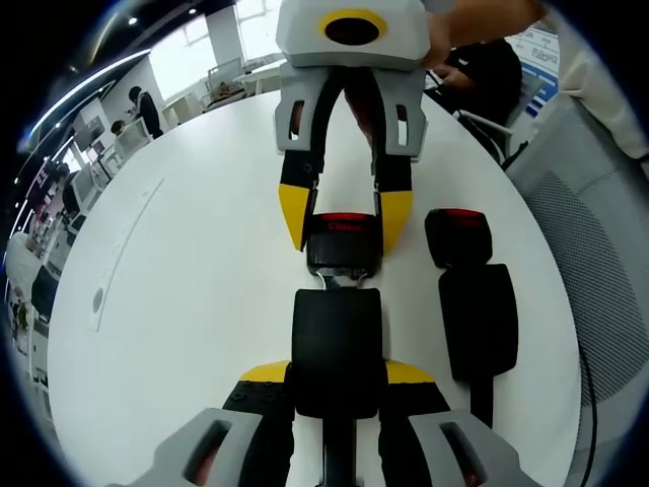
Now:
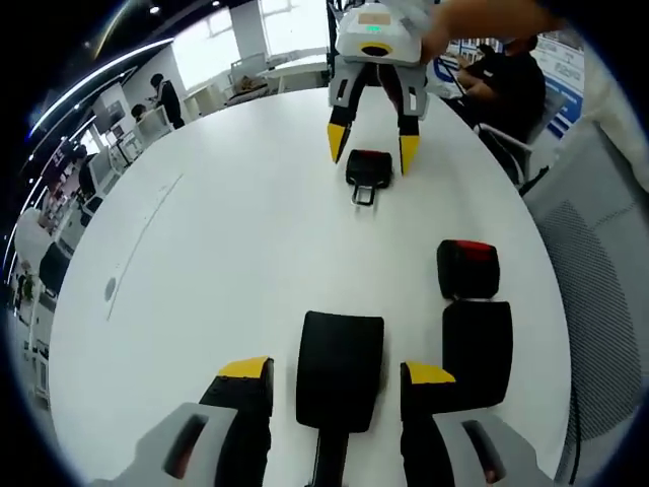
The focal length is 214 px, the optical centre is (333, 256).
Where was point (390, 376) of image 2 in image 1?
[393, 354]
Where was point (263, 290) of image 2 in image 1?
[249, 279]
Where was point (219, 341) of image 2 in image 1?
[208, 337]
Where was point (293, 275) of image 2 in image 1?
[279, 260]
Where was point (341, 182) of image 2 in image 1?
hidden
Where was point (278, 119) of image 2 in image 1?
[255, 118]
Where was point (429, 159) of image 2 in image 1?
hidden
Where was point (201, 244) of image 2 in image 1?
[184, 242]
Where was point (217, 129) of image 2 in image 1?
[195, 134]
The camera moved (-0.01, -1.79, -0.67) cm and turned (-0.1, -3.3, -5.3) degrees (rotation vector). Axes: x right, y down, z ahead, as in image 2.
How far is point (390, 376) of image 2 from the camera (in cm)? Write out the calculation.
Same point in image 1: (393, 354)
Lens distortion: too large to triangulate
Depth by eye ≈ 13.7 cm
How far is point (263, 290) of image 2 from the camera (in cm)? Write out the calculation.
Same point in image 1: (249, 279)
Lens distortion: small
With the camera's turn undone = (249, 279) rotated by (0.1, 3.3, 5.3) degrees = (261, 271)
Parallax in y = 271 − 290 = -19 px
Pixels from centre = 271 − 256 = 15 px
Depth = (focal length × move down − pixels from centre × move ahead) / parallax = (214 × (-1.79) − 15 × (-0.67)) / (-19) = (-383.06 − (-10.05)) / (-19) = -373.01 / (-19) = 19.6 cm
